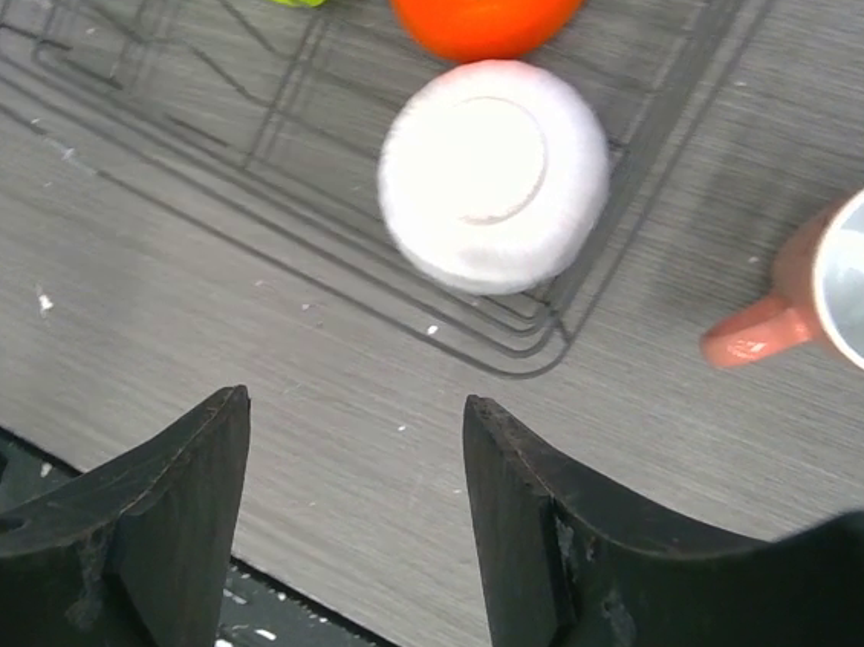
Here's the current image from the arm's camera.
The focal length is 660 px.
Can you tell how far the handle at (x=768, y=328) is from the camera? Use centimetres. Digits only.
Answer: 27.0
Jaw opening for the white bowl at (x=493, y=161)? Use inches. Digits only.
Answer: 4.2
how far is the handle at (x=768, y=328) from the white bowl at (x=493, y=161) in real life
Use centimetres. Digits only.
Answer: 13.3
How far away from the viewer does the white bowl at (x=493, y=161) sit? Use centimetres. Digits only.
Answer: 28.6
